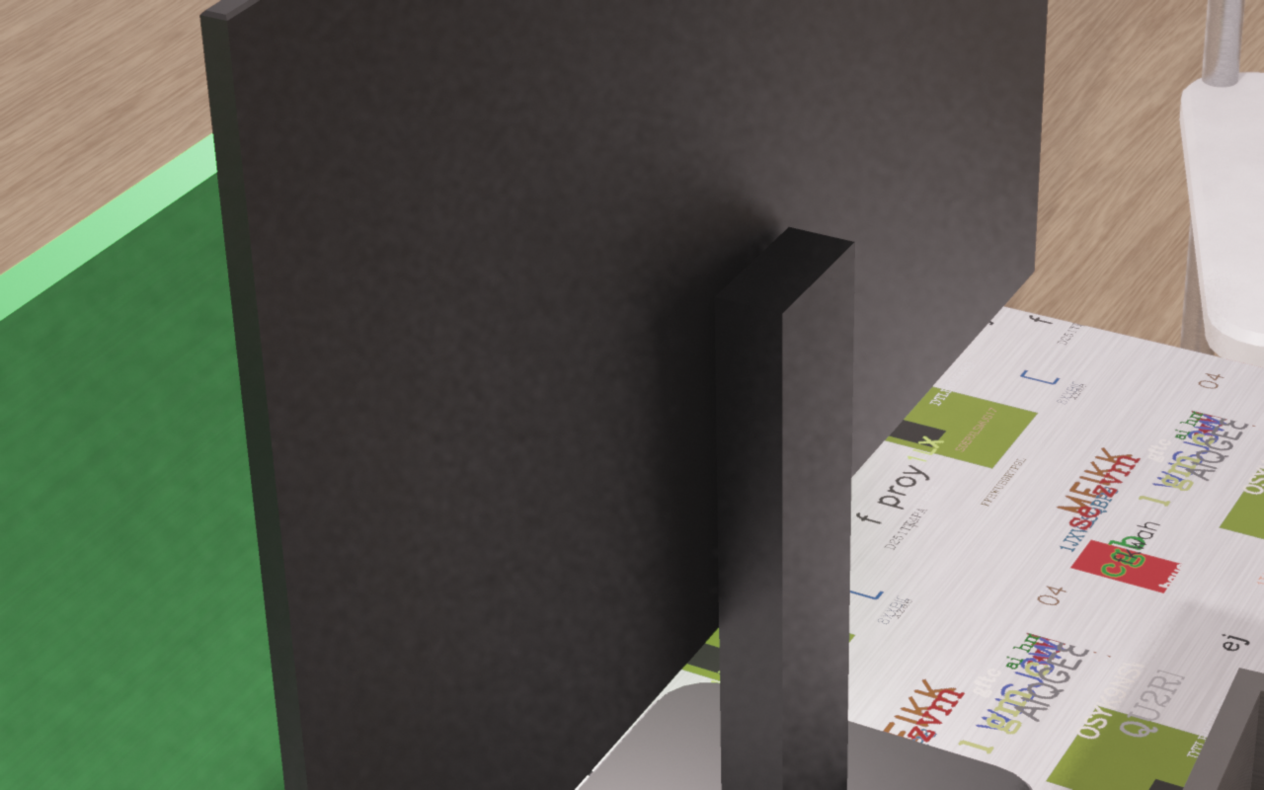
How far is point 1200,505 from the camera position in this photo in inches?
53.71

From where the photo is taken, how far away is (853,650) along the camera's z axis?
4.181ft

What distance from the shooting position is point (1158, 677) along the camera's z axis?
1.25 meters

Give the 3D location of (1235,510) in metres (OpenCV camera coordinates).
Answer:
(0.278, 0.053, 1.360)

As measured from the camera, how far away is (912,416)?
4.718 feet

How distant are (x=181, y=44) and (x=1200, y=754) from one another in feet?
8.49

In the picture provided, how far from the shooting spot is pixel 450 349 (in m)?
0.82

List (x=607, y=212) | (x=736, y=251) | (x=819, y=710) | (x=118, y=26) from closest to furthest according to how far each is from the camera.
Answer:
(x=607, y=212) < (x=736, y=251) < (x=819, y=710) < (x=118, y=26)

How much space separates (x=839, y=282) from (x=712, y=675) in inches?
12.18

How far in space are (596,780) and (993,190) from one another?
0.938ft

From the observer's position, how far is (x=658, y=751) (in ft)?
3.94

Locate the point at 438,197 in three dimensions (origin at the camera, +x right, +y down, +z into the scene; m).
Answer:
(-0.052, -0.054, 0.800)

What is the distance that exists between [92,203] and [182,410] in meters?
2.13

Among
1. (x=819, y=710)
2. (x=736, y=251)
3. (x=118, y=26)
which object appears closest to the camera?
(x=736, y=251)

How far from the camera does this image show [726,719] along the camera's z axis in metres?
1.06

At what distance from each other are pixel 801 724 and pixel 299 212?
389 mm

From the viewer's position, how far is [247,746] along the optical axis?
1.17m

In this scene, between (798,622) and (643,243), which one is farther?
(798,622)

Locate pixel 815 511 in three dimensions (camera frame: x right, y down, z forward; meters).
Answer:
(0.064, 0.040, 1.026)

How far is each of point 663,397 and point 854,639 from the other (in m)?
0.35

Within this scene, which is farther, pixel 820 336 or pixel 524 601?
pixel 820 336

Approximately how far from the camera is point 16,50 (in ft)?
11.49

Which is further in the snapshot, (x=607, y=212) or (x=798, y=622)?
(x=798, y=622)
